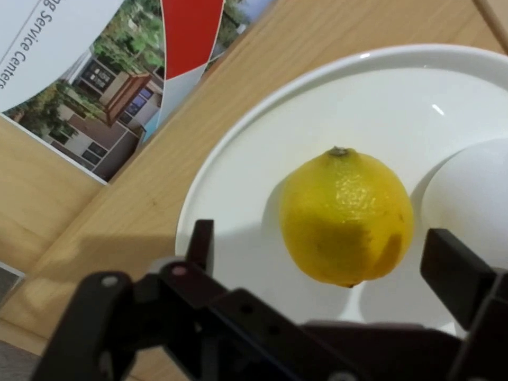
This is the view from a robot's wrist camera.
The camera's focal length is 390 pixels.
Q1. Compared to 2 inches, is the small round bright-yellow lemon wider?
A1. Yes

Q2. Kindly provide the distance between the glossy white-and-red paper brochure located at (94,90) and the small round bright-yellow lemon located at (347,217). Roughly is fine. Spell it out.
A2. Seven inches

Q3. Nearer to camera: the small round bright-yellow lemon, or the glossy white-and-red paper brochure?
A3. The small round bright-yellow lemon

